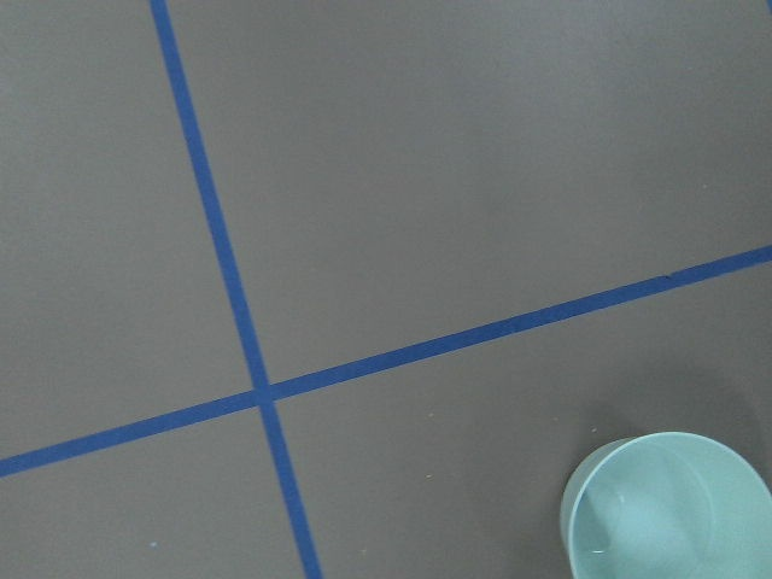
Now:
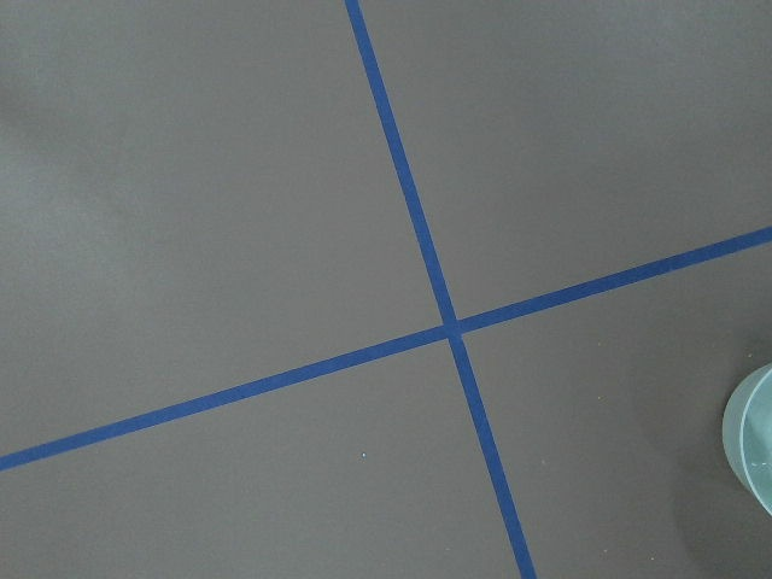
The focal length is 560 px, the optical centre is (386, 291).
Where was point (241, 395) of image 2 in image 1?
[10, 469]
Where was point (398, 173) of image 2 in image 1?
[208, 208]
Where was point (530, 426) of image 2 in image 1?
[349, 508]
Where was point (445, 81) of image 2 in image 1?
[268, 102]
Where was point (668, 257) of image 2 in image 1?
[511, 317]
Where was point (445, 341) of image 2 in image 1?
[255, 409]
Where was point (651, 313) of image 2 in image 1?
[490, 380]
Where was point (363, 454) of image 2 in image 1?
[154, 541]
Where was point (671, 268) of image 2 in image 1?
[513, 329]
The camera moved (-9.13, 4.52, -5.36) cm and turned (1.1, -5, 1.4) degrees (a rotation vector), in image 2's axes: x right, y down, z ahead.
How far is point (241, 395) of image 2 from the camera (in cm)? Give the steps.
In image 1: (10, 469)
Lens distortion: small
With the camera's turn undone = (10, 469) rotated by (-1.1, 5, -1.4) degrees = (79, 480)
Shift in x = 79 − 241 = -162 px
Pixels from centre = 79 − 386 = -307 px
Depth = (focal length × move right − pixels from centre × move ahead) / shift = (560 × (-9.13) − (-307) × (-5.36)) / (-162) = (-5112.8 − 1645.52) / (-162) = -6758.32 / (-162) = 41.7 cm
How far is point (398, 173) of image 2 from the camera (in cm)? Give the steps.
In image 1: (208, 208)
Lens distortion: small
With the camera's turn undone = (208, 208) rotated by (-1.1, 5, -1.4) degrees = (259, 224)
Shift in x = 259 − 398 = -139 px
Pixels from centre = 259 − 386 = -127 px
Depth = (focal length × move right − pixels from centre × move ahead) / shift = (560 × (-9.13) − (-127) × (-5.36)) / (-139) = (-5112.8 − 680.72) / (-139) = -5793.52 / (-139) = 41.7 cm
